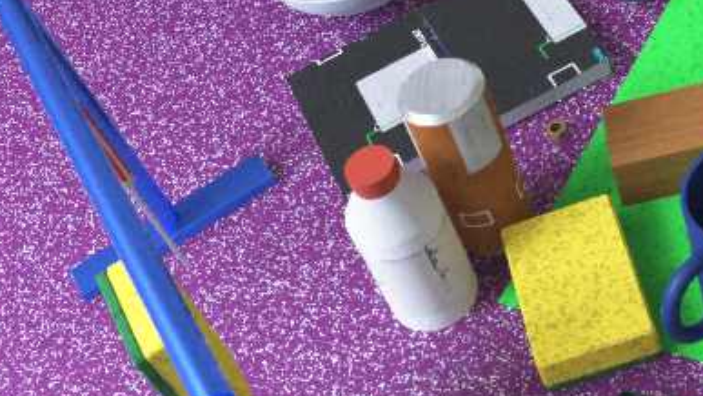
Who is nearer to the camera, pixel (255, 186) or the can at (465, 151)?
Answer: The can at (465, 151).
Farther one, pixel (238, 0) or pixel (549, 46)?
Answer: Pixel (238, 0).
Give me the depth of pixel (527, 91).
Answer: About 91.3 cm.
